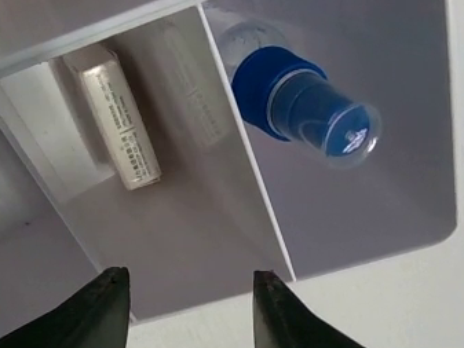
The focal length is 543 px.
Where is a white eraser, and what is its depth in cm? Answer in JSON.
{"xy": [116, 139], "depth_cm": 21.1}
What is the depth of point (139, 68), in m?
0.20
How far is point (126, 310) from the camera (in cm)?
14.4
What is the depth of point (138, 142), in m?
0.21
